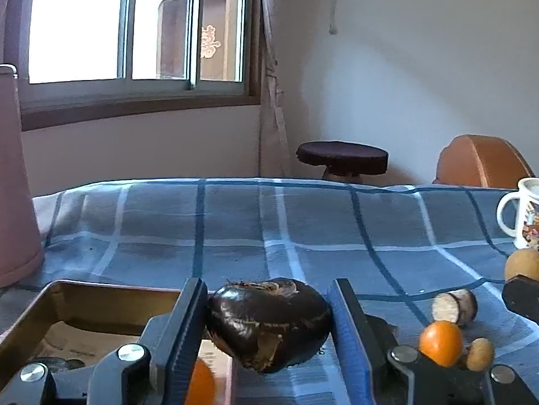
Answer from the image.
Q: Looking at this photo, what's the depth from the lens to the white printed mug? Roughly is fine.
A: about 14 in
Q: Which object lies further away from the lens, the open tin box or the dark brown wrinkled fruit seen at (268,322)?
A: the open tin box
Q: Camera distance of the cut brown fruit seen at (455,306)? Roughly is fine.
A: about 10 in
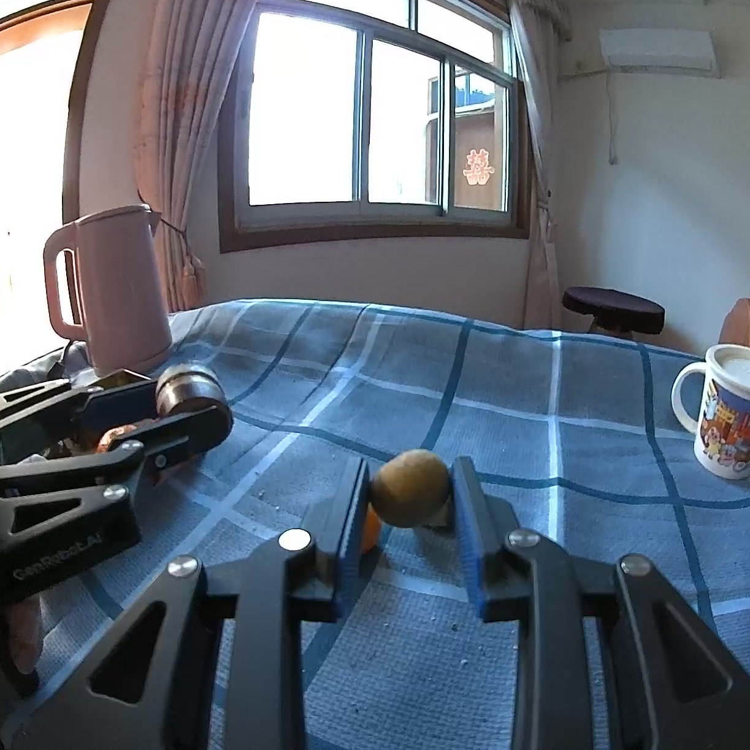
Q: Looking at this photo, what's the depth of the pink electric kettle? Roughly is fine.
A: about 15 in
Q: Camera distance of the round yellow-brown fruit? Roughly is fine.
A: about 4 in
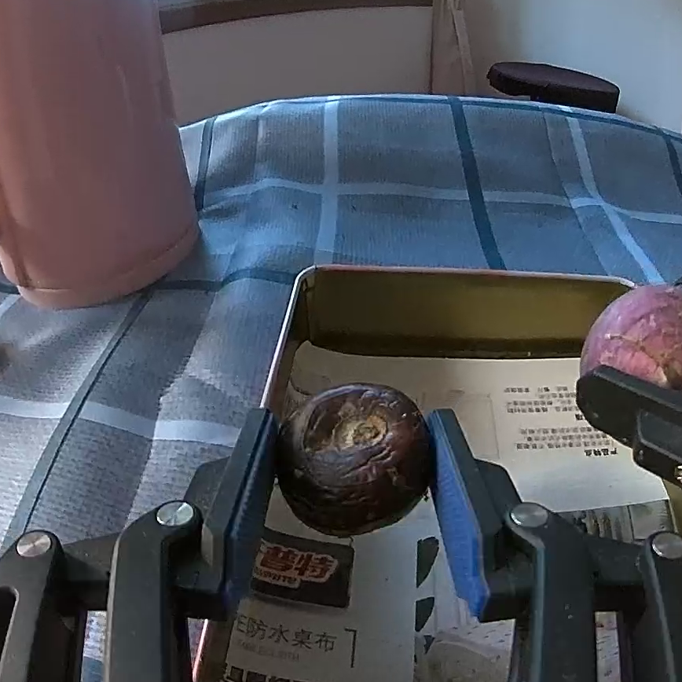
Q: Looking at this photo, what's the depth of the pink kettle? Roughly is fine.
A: about 8 in
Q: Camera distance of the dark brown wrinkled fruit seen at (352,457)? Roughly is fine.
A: about 4 in
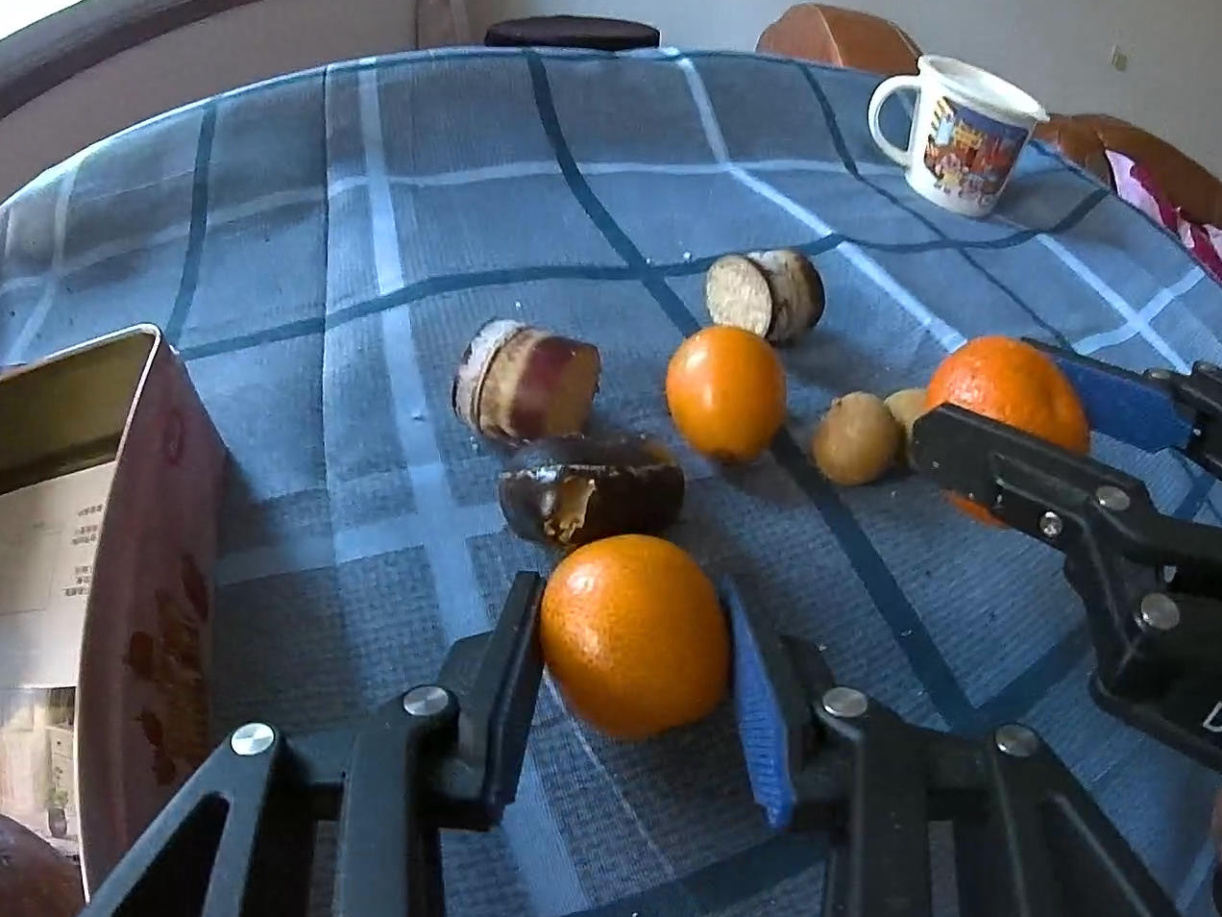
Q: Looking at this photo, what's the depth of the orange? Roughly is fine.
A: about 4 in
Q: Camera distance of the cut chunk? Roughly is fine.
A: about 6 in
